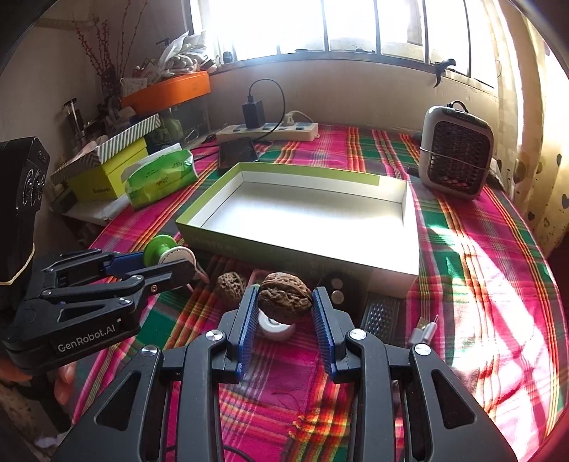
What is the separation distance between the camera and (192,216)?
0.244m

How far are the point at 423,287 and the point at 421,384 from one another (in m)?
0.152

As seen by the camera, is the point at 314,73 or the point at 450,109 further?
the point at 314,73

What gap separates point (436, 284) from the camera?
169 mm

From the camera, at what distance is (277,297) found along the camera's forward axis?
10.6cm

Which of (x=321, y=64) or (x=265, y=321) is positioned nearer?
(x=265, y=321)

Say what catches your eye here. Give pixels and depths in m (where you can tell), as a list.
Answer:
- brown walnut (285, 301): 0.106 m
- spool (167, 251): 0.142 m
- black remote (381, 313): 0.142 m
- cable (425, 327)

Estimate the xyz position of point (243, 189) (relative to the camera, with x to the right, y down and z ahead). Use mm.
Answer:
(-60, -74, 319)

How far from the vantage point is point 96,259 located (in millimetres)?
121

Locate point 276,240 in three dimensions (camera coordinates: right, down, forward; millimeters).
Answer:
(-7, 1, 236)

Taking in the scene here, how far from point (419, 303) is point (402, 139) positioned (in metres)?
0.459

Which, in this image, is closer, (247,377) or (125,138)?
(247,377)

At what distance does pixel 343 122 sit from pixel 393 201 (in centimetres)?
40.0

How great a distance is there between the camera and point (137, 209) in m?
0.324

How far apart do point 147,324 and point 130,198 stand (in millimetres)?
241

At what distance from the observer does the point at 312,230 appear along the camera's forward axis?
0.790 ft

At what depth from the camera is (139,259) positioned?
147 mm

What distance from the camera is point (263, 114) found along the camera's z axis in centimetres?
48.9
